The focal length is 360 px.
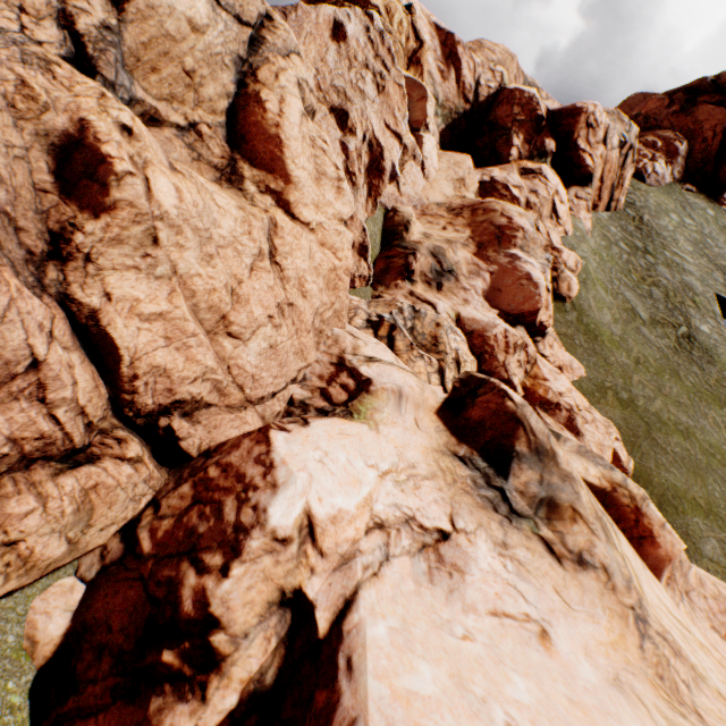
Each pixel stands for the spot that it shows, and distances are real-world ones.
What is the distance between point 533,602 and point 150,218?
28.4 ft

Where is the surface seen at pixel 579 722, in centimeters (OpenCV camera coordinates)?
(251, 416, 421)

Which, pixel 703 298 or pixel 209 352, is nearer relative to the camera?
pixel 209 352

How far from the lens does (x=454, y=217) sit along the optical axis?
620 inches

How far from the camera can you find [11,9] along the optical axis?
4918mm

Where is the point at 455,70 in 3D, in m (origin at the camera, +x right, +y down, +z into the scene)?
(5.68, -17.95, 22.31)

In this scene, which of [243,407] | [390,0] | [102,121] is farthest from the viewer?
[390,0]

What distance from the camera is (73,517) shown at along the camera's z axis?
498 centimetres

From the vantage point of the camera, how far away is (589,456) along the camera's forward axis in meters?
10.2

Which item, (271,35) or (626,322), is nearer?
(271,35)

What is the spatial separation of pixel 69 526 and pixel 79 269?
361cm

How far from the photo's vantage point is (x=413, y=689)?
3.75 meters

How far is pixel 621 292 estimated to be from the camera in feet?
68.3

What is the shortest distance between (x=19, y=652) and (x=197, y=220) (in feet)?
21.1

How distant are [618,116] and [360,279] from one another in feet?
84.3

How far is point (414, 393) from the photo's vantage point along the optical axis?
9.20 m

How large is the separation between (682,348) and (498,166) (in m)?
14.7

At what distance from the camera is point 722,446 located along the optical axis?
16.7 metres

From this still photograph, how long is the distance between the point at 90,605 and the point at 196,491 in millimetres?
1825

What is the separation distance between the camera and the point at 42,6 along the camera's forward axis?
16.7 feet

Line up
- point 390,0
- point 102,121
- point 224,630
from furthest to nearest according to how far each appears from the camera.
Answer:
1. point 390,0
2. point 102,121
3. point 224,630

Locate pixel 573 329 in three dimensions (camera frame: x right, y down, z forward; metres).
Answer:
(10.20, -1.62, 17.59)

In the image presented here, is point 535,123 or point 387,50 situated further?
point 535,123
